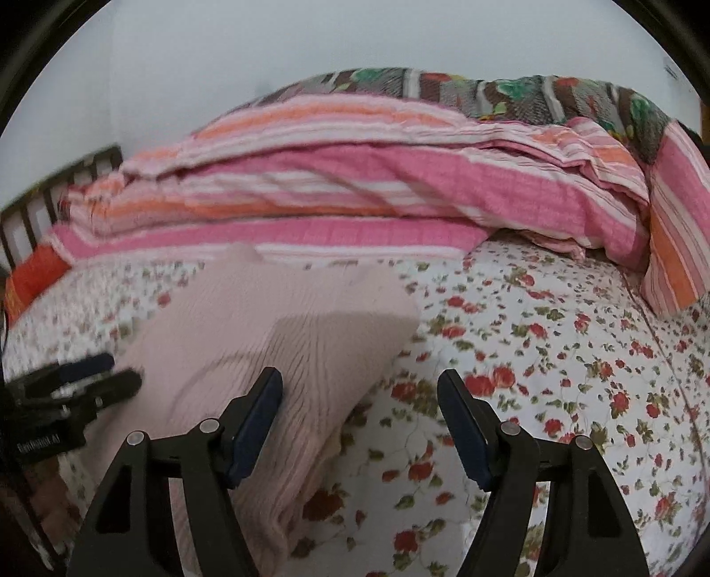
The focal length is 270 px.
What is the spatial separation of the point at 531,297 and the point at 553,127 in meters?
0.311

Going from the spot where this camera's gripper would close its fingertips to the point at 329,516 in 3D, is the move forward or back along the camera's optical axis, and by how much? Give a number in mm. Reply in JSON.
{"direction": "back", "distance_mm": 20}

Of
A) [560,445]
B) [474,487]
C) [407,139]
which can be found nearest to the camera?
[560,445]

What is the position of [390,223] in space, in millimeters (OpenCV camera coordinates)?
(42, -110, 370)

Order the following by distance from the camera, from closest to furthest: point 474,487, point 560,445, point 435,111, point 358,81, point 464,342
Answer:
1. point 560,445
2. point 474,487
3. point 464,342
4. point 435,111
5. point 358,81

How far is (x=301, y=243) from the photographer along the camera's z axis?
1.180ft

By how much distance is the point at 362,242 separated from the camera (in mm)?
350

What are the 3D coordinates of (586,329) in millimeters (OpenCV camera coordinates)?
(227, 27, 205)

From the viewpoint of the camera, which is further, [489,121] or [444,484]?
[489,121]

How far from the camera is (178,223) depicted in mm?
466

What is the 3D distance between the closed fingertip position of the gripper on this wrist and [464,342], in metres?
0.118

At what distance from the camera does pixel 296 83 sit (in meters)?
0.425

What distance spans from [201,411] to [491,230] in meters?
0.409

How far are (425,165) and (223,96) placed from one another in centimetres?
69.3

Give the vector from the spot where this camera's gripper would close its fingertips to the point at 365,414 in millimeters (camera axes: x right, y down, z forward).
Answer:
(2, 36, 38)

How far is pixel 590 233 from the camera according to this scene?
29.1 centimetres

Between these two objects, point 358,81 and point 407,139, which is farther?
point 358,81

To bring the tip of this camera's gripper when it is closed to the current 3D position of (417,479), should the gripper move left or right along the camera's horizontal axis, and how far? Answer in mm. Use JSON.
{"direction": "right", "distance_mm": 29}

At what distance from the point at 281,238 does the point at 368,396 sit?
27.5 centimetres

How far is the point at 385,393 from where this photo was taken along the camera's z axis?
180mm

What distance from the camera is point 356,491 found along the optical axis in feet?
0.400

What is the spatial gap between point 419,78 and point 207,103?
2.120ft

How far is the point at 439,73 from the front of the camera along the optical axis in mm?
375

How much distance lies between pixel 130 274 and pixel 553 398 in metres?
0.598

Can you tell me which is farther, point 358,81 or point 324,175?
point 358,81

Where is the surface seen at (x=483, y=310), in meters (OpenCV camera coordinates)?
(0.117, 0.007, 0.244)

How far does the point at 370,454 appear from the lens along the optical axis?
14.2 cm
